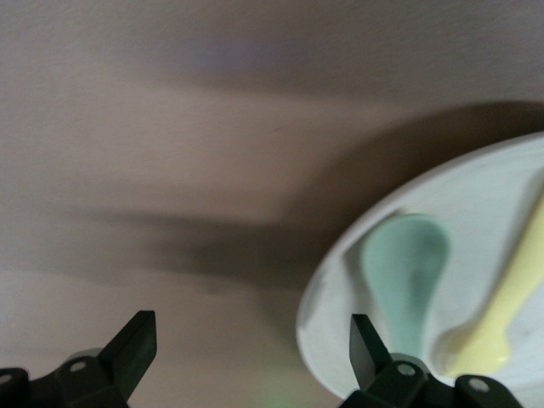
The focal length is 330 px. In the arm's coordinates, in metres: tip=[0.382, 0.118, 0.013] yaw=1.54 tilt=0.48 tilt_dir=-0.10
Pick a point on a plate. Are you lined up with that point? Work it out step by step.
Plate: pixel (482, 193)
Going straight down, the gripper lands at: (257, 299)
Error right in the picture ≈ 0.098 m
Error up in the picture ≈ 0.070 m
Picture right, in the arm's axes = (cos(yaw), sin(yaw)) = (cos(1.54), sin(1.54)) = (0.031, 1.000)
Picture up, in the arm's axes = (-sin(yaw), cos(yaw)) = (-1.000, 0.031)
Move = error right × picture right + error up × picture up = 0.098 × (0.031, 1.000) + 0.070 × (-1.000, 0.031) = (-0.067, 0.100) m
Goal = tip + move = (0.382, 0.118) + (-0.067, 0.100) = (0.315, 0.218) m
Distance to move = √((-0.067)² + 0.100²) = 0.120 m
Lined up (within 0.02 m)? 0.120 ≥ 0.02, so no
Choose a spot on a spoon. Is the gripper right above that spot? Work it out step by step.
Spoon: pixel (405, 251)
Going straight down, the gripper lands at: (257, 299)
Error right in the picture ≈ 0.070 m
Error up in the picture ≈ 0.043 m
Picture right, in the arm's axes = (cos(yaw), sin(yaw)) = (cos(1.54), sin(1.54)) = (0.031, 1.000)
Picture up, in the arm's axes = (-sin(yaw), cos(yaw)) = (-1.000, 0.031)
Move = error right × picture right + error up × picture up = 0.070 × (0.031, 1.000) + 0.043 × (-1.000, 0.031) = (-0.041, 0.071) m
Goal = tip + move = (0.382, 0.118) + (-0.041, 0.071) = (0.341, 0.189) m
Distance to move = √((-0.041)² + 0.071²) = 0.082 m
Lined up (within 0.02 m)? 0.082 ≥ 0.02, so no
